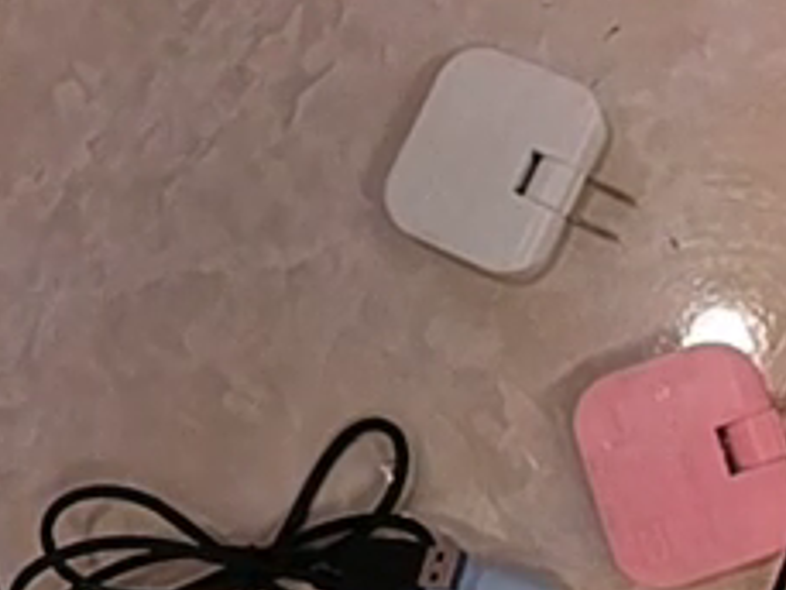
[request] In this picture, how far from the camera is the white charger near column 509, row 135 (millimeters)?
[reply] The white charger near column 509, row 135 sits about 376 millimetres away.
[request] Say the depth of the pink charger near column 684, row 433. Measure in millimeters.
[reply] Approximately 340 millimetres.
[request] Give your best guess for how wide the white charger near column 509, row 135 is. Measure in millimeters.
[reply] Something like 58 millimetres.
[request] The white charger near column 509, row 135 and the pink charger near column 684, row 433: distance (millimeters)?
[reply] 107 millimetres
